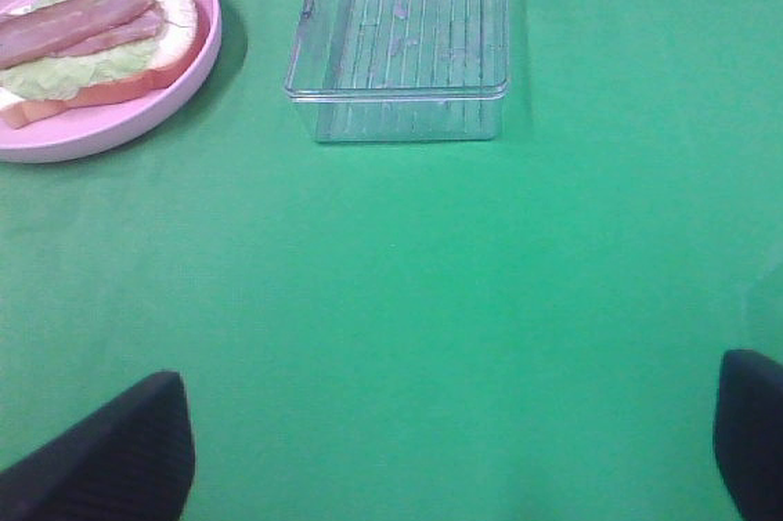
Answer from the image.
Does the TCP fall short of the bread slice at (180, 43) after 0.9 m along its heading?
No
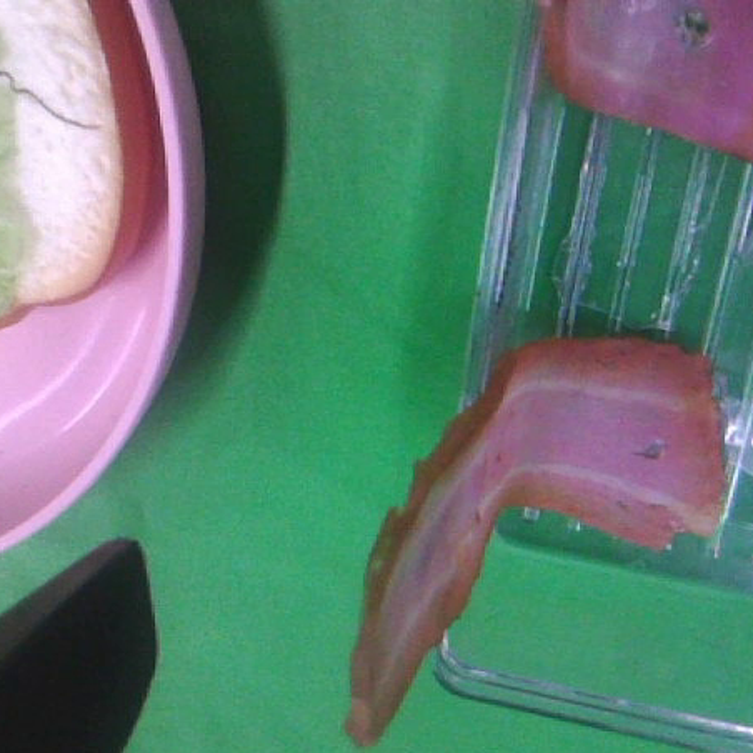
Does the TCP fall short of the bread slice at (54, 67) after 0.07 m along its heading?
Yes
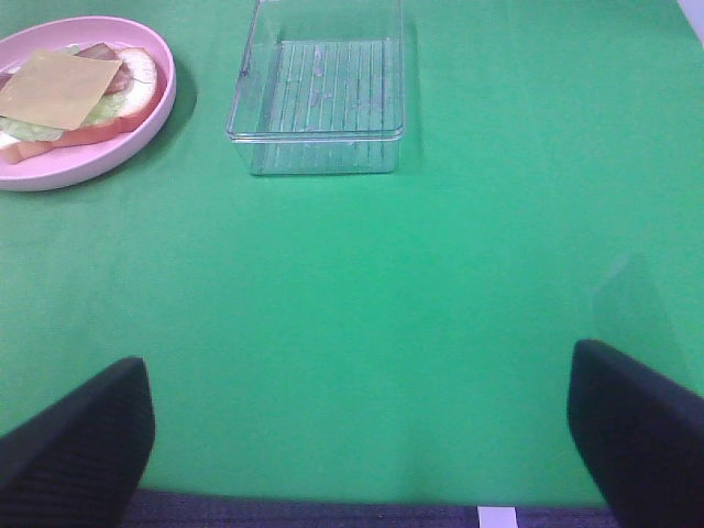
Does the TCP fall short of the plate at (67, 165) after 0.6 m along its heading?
No
